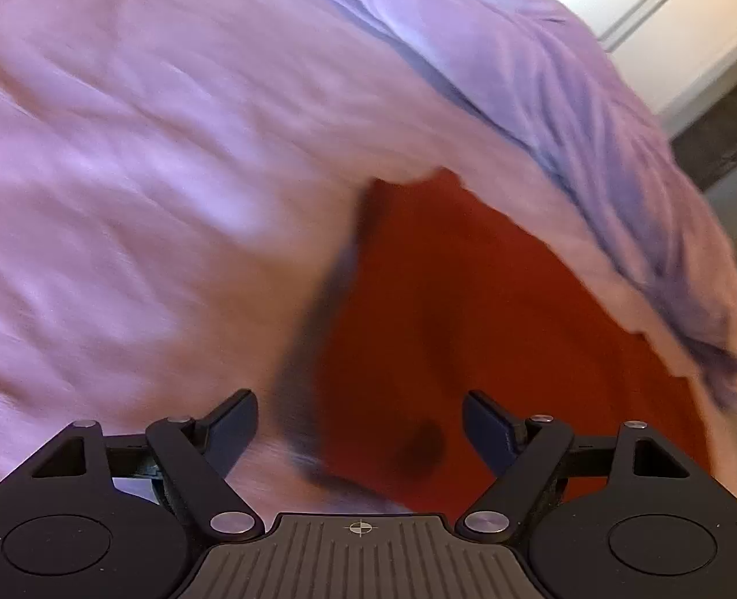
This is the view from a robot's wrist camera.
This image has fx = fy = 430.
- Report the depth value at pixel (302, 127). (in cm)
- 26.2 cm
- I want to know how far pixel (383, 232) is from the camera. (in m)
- 0.237 m
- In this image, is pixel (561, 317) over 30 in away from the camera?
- nope
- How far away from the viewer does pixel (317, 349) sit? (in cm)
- 19.1 cm
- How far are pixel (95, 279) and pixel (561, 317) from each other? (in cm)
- 30.0 cm
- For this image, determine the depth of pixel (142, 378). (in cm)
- 13.8 cm
